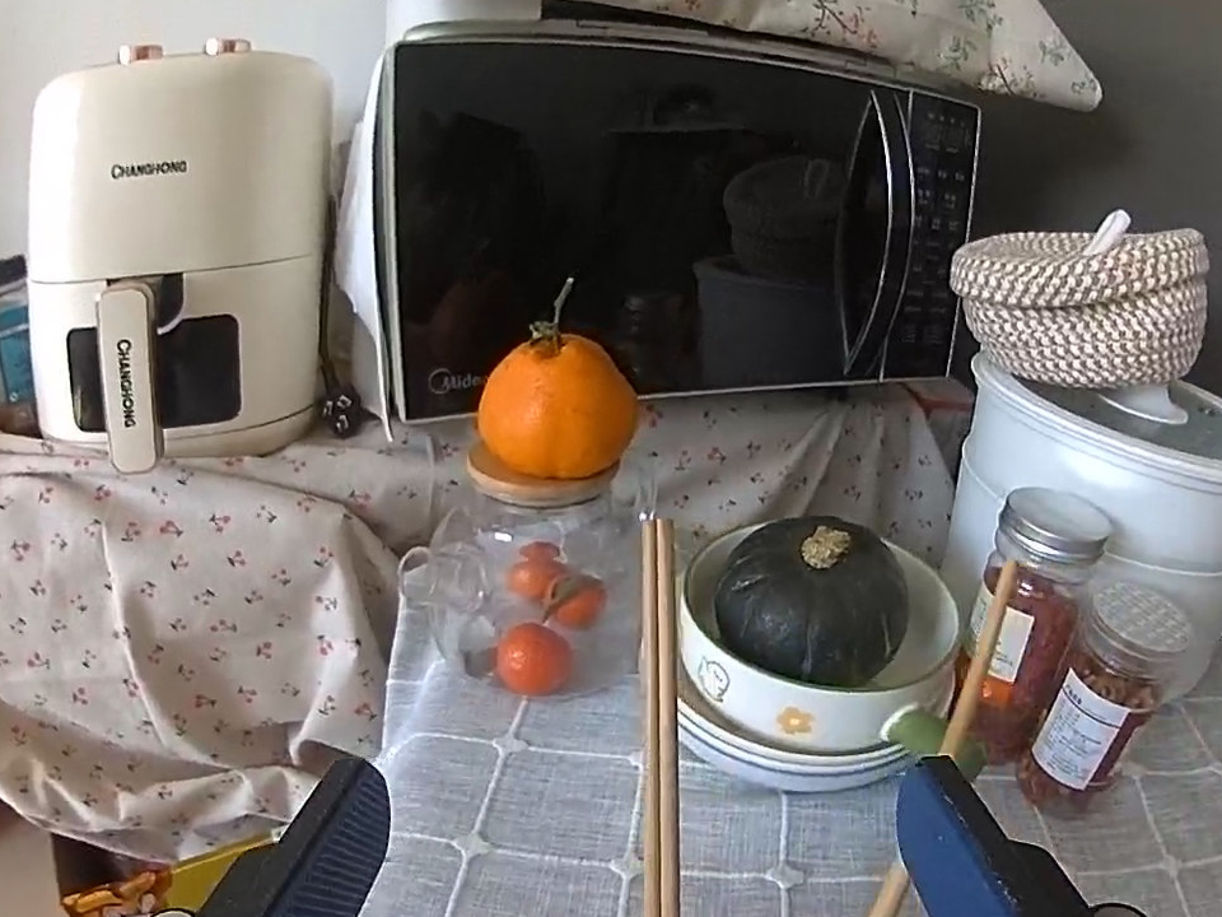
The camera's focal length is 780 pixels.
In the image, going from the dark green pumpkin to the microwave located at 751,214, is the direction up or down?
=> up
Assess: is the dark green pumpkin too wide for a finger spread of 7.7cm? Answer yes or no.
=> yes
Which is true of the white electric pot located at 1190,479 compared with the microwave located at 751,214: it is farther from the camera, or it is closer to the camera?
=> closer
What is the camera-frame offset (left/right, up/down, forward/back) of the white electric pot located at 1190,479 relative to the dark green pumpkin located at 808,600? Measure in cm. Count right and down and forward as positive.
=> [21.6, -6.3, -2.2]
To get to the microwave located at 751,214 in this view, which way must the white electric pot located at 1190,479 slide, left or right?
=> left
